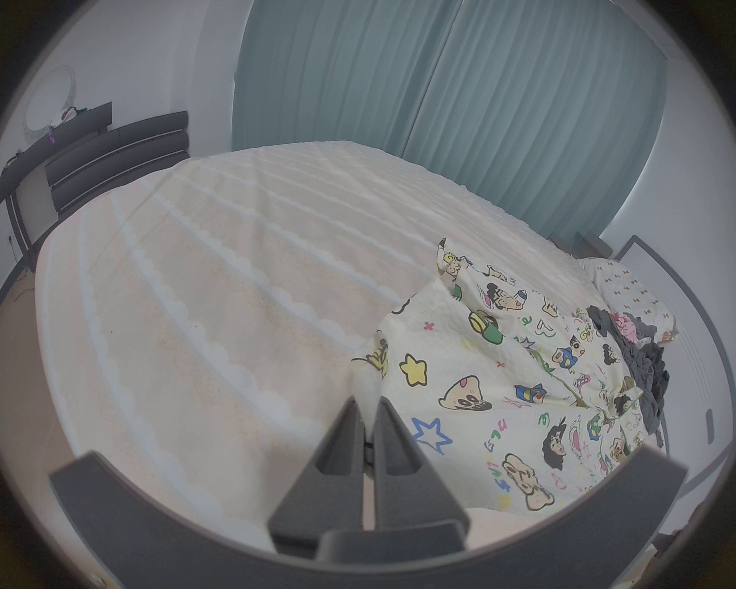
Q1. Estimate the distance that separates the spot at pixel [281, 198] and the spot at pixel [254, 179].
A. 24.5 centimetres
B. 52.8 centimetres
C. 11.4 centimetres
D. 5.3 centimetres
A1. C

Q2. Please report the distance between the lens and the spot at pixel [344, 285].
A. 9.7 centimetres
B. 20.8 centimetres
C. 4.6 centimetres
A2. B

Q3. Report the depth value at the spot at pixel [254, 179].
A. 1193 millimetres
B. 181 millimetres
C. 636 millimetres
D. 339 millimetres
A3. D

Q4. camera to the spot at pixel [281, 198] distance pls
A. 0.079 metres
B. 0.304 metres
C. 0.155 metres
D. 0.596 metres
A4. B

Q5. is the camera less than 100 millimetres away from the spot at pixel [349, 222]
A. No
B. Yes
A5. A

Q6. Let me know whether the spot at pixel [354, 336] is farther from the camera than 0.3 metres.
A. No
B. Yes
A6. A

